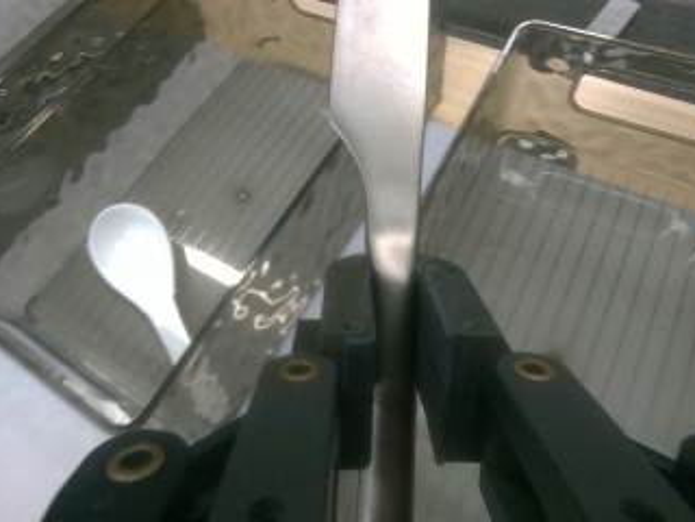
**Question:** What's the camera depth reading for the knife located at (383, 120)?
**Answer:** Seen from the camera, the knife located at (383, 120) lies at a depth of 95 mm.

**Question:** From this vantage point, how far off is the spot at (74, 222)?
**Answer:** The z-distance from the camera to the spot at (74, 222) is 284 mm.

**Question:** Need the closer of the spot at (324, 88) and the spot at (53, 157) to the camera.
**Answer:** Comparing the spot at (324, 88) with the spot at (53, 157), the nearer to the camera is the spot at (53, 157).

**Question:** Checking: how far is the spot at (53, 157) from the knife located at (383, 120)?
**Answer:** The distance from the spot at (53, 157) to the knife located at (383, 120) is 232 mm.

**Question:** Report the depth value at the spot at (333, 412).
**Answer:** Relative to the camera, the spot at (333, 412) sits at a depth of 62 mm.

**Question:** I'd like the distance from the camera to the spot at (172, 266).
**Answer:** The camera is separated from the spot at (172, 266) by 264 mm.

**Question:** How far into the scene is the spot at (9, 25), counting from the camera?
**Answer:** The range from the camera to the spot at (9, 25) is 382 mm.

